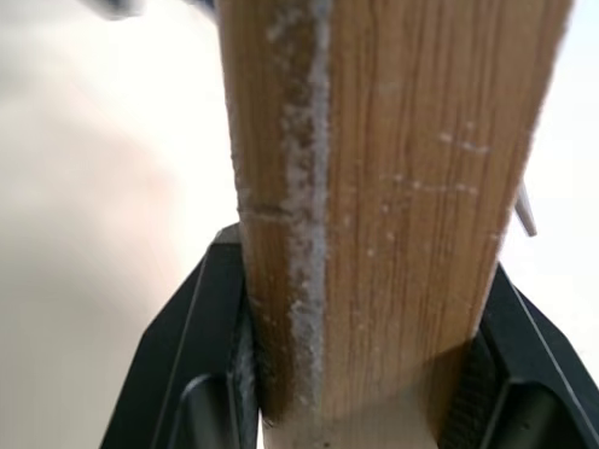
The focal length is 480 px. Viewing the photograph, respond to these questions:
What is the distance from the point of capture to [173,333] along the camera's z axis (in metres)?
0.060

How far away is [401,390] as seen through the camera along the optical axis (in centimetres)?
6.4

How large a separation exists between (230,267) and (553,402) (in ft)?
0.145

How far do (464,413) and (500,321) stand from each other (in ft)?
0.045

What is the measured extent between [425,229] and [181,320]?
33 mm

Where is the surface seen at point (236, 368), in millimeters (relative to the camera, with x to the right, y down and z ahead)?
(-8, 17, 58)

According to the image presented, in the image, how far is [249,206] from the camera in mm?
55

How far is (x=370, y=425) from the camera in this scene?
68 millimetres

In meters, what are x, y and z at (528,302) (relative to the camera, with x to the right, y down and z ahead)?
(0.032, 0.011, 0.067)

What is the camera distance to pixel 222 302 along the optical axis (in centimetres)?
6.3

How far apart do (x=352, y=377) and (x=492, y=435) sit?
0.75 inches

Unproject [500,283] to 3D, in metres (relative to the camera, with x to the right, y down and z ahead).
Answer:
(0.029, 0.008, 0.069)

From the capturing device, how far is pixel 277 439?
0.074 m

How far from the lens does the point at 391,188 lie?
0.171ft

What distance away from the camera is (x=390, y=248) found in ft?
0.178

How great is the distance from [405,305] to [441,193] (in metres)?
0.014

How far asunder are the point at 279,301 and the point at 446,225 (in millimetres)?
21

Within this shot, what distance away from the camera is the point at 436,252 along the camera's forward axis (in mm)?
56
